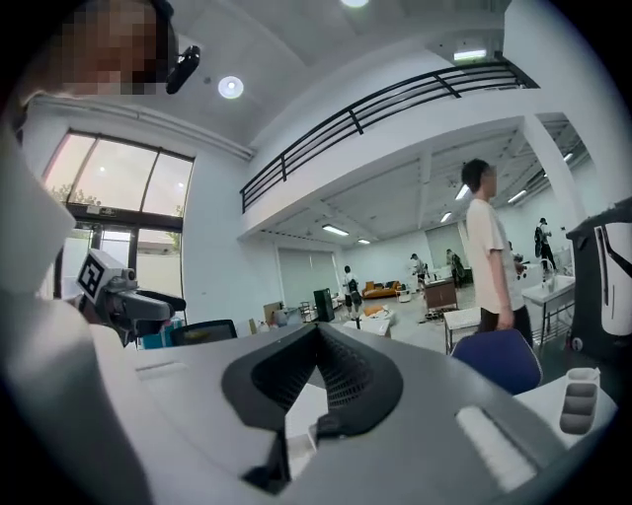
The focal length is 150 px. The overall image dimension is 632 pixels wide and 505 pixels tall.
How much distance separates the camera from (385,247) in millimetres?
5842

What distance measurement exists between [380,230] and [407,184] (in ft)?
8.790

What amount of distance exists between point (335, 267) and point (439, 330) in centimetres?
457.0

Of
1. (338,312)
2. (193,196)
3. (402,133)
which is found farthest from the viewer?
(338,312)

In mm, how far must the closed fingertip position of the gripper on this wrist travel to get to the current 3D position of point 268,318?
3718

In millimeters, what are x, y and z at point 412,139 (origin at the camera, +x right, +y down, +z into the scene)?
(1030, -1221, 1253)

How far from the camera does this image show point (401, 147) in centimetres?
133.4

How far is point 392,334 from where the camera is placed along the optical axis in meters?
2.621

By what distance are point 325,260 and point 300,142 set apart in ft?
14.290

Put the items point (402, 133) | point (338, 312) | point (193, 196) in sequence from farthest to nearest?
point (338, 312), point (193, 196), point (402, 133)

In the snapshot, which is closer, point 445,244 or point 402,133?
point 402,133

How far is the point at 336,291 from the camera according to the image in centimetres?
606.8

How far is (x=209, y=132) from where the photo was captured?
252.4 centimetres

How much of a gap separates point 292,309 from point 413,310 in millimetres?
3279

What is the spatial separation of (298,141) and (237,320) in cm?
371.8

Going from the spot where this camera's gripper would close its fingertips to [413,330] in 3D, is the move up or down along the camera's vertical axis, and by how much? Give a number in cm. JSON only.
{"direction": "down", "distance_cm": 158.9}

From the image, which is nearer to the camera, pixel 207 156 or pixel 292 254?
pixel 207 156

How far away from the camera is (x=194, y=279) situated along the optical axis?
2279 mm

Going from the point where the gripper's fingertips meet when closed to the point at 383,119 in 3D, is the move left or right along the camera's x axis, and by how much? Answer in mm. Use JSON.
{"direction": "right", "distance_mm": 937}

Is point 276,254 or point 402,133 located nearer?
point 402,133

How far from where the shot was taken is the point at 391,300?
16.870 feet

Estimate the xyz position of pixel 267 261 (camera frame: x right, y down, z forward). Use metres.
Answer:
(-1.333, 0.302, 3.728)

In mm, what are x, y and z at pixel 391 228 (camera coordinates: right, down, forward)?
(2593, -781, 4964)

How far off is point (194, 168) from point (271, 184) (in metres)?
1.989

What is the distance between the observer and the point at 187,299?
2.091 meters

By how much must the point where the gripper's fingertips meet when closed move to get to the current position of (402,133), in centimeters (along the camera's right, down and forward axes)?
(95.8, -138.1, 119.6)

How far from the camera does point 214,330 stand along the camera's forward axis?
898 millimetres
